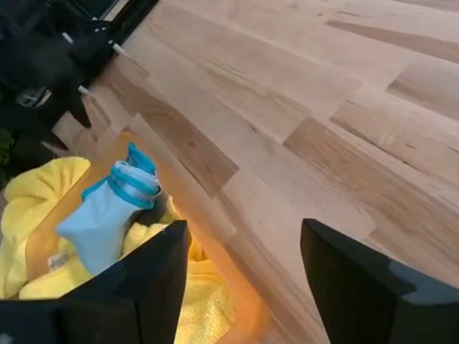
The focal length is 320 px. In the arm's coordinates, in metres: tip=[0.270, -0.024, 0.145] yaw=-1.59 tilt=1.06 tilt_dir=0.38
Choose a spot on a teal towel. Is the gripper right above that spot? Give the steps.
Teal towel: at (110, 213)
Going straight down, the gripper lands at: (366, 310)
Offset right in the image ≈ -0.173 m
Offset up in the image ≈ 0.084 m
Image right, in the arm's axes = (cos(yaw), sin(yaw)) = (cos(-1.59), sin(-1.59)) = (-0.019, -1.000)
Image up, in the arm's axes = (-sin(yaw), cos(yaw)) = (1.000, -0.019)
Move = offset right × image right + offset up × image up = -0.173 × (-0.019, -1.000) + 0.084 × (1.000, -0.019) = (0.087, 0.171) m
New position = tip + move = (0.270, -0.024) + (0.087, 0.171) = (0.357, 0.147) m
Distance to move = √(0.087² + 0.171²) = 0.192 m
Lined up (within 0.02 m)? 0.192 ≥ 0.02, so no
